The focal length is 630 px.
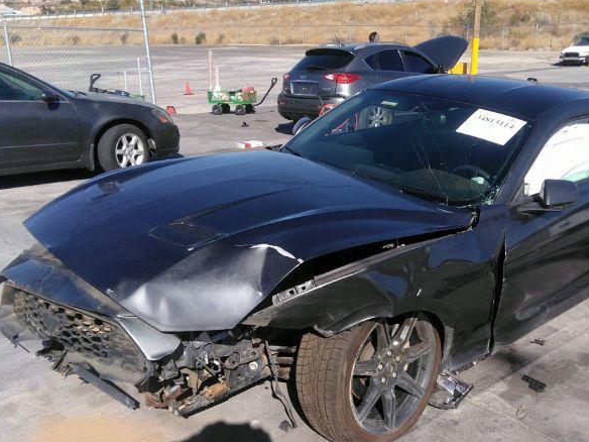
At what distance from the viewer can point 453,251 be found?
290 cm

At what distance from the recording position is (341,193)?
3159mm

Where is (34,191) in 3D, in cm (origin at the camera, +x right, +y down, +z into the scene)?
(-304, -34, 763)

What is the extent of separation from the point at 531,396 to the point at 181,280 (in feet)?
6.88

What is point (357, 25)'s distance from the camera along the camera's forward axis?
51.0 metres

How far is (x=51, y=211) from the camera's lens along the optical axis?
3.34 meters

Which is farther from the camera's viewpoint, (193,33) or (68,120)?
(193,33)

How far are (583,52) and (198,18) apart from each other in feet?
180

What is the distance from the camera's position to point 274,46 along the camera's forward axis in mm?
50016

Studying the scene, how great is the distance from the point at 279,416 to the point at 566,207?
194cm

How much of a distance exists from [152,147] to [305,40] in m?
48.0

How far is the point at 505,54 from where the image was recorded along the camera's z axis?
3977cm

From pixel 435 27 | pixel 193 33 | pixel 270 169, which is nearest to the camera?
pixel 270 169

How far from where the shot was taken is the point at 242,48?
155 ft

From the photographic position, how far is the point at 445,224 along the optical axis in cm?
294

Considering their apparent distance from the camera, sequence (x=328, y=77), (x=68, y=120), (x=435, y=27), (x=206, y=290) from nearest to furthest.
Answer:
(x=206, y=290) < (x=68, y=120) < (x=328, y=77) < (x=435, y=27)

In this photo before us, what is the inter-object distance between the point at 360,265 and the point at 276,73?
943 inches

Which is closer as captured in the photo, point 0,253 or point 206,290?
point 206,290

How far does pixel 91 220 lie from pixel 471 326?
1.93 metres

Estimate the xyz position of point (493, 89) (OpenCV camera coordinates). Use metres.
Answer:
(1.25, -0.83, 3.90)

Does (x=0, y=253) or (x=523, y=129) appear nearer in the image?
(x=523, y=129)

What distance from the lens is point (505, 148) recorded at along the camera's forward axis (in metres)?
3.39

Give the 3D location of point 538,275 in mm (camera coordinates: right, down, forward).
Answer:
(1339, 301, 3355)
